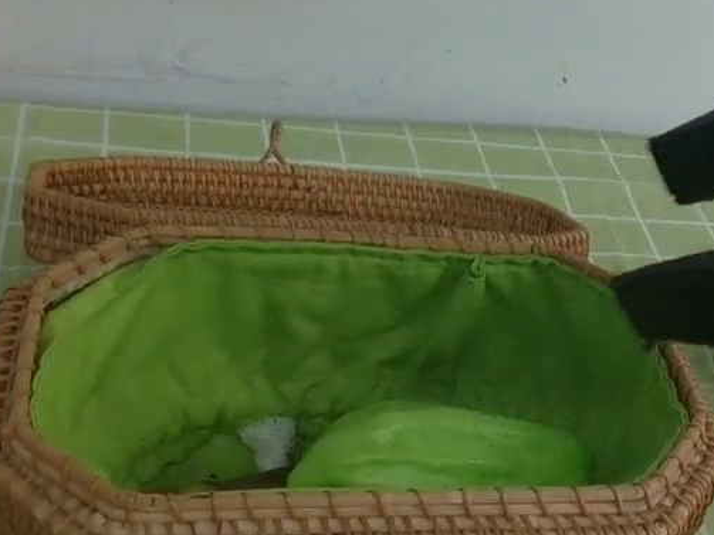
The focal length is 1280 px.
Q1. Work out how far the surface at <10, 351> is from the camera's viewpoint. Tell me briefly.
A1. Around 461mm.

Q2. Work out how far the surface at <84, 21> is from the camera's viewpoint. Tell me briefly.
A2. Around 777mm.

Q3. Work out how far the surface at <591, 193> is from the camera's viewpoint. Tell me briefly.
A3. Around 829mm.

Q4. Work out how far the surface at <307, 494> is from the camera's viewpoint. Tell me briefly.
A4. Around 426mm.

Q5. Work out how far the surface at <676, 31> is from the camera's viewpoint. Tell me briefly.
A5. Around 829mm.

Q6. Work out how far the surface at <176, 29> is from the camera's viewpoint. Tell me briefly.
A6. Around 790mm.

Q7. Depth estimate for the surface at <273, 339>, please. Tell me briefly.
A7. 564mm from the camera.

Q8. dist the surface at <10, 351> to the surface at <676, 31>? Tell me briefly.
A8. I'd say 527mm.

